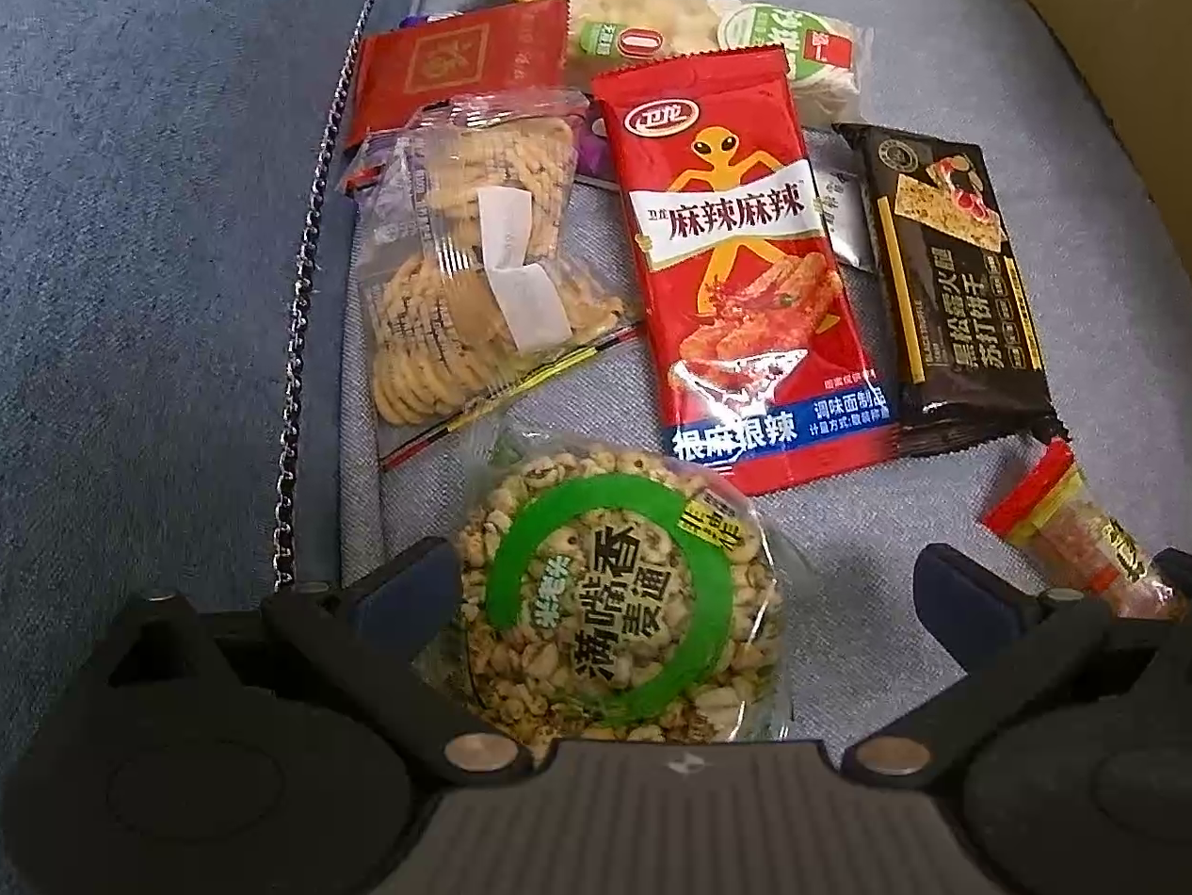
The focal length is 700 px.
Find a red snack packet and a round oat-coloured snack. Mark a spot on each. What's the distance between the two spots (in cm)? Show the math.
Red snack packet: at (770, 394), depth ≈ 18.4 cm
Round oat-coloured snack: at (619, 585), depth ≈ 14.0 cm
Difference in the image plane ≈ 5.3 cm
Depth difference = 18.4 - 14.0 = 4.4 cm
Straight-line distance = √(difference in the image plane² + depth difference²) = √(5.3² + 4.4²) = 6.9 cm
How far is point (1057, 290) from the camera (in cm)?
21.0
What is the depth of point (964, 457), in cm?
18.3
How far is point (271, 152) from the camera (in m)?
0.152
